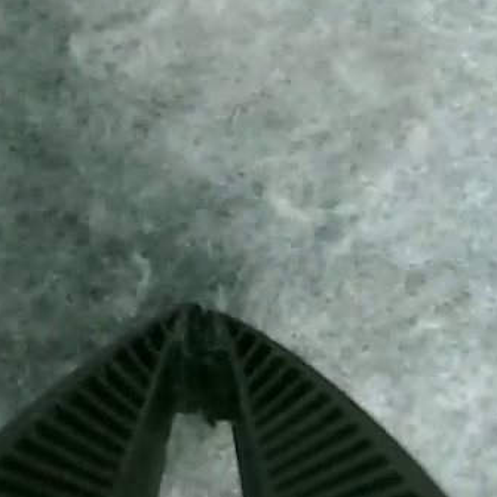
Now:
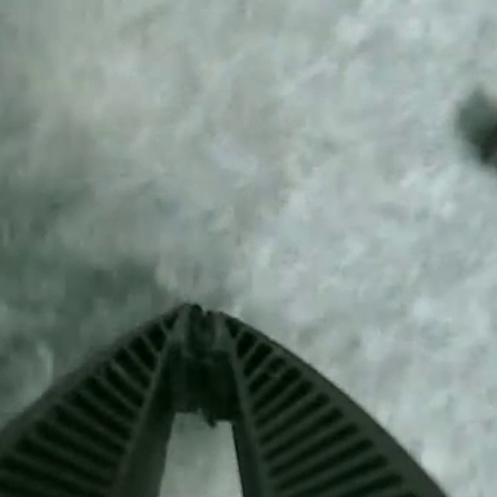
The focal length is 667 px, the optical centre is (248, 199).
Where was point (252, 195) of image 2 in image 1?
[368, 120]
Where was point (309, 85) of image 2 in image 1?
[446, 4]
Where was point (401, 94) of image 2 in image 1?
out of view
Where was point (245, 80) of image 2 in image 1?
out of view
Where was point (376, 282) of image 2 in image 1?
[492, 234]
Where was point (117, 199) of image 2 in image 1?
[220, 105]
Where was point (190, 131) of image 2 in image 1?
[307, 40]
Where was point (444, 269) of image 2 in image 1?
out of view
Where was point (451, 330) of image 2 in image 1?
out of view
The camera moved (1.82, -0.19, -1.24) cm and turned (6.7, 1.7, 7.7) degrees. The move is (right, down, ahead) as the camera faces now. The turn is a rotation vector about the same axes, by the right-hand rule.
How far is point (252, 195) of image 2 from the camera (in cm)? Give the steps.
Same point in image 1: (368, 120)
Lens distortion: small
With the camera's turn undone = (368, 120) rotated by (-6.7, -1.7, -7.7) degrees = (341, 185)
Parallax in x = 341 - 252 = 89 px
Pixels from centre = 341 - 248 = 93 px
Depth = (focal length * move right - pixels from centre * move ahead) / parallax = (667 * 1.82 - 93 * (-1.24)) / 89 = (1213.94 - (-115.32)) / 89 = 1329.26 / 89 = 14.9 cm
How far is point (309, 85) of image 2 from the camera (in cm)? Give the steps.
Same point in image 1: (446, 4)
Lens distortion: small
With the camera's turn undone = (446, 4) rotated by (-6.7, -1.7, -7.7) degrees = (398, 65)
Parallax in x = 398 - 309 = 89 px
Pixels from centre = 398 - 248 = 150 px
Depth = (focal length * move right - pixels from centre * move ahead) / parallax = (667 * 1.82 - 150 * (-1.24)) / 89 = (1213.94 - (-186)) / 89 = 1399.94 / 89 = 15.7 cm
